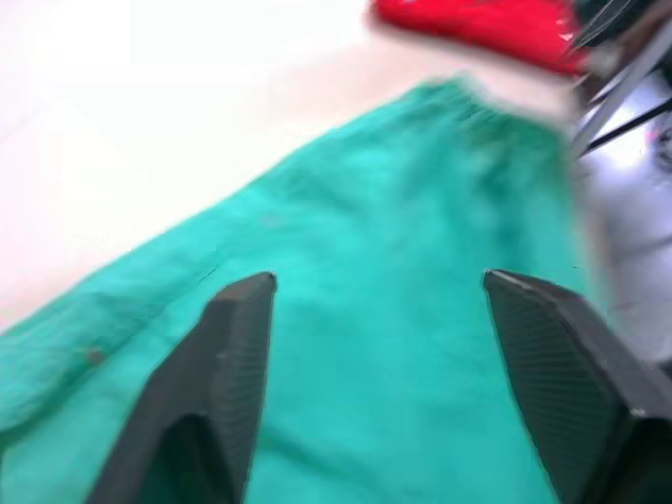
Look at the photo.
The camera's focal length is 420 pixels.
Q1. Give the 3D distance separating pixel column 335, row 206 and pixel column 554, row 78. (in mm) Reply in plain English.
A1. A straight line from pixel column 335, row 206 to pixel column 554, row 78 would be 303 mm long.

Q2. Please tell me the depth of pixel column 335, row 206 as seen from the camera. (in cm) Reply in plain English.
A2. Looking through the camera, pixel column 335, row 206 is about 24.6 cm away.

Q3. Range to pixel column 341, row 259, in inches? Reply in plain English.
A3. Relative to the camera, pixel column 341, row 259 sits at a depth of 8.9 in.

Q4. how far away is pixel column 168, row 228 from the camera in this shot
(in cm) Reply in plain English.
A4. The depth of pixel column 168, row 228 is 21.9 cm.

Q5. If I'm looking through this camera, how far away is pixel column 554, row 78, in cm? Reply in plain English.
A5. From the lens, pixel column 554, row 78 is about 40.4 cm away.

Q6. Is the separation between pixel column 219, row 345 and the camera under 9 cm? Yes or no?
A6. yes

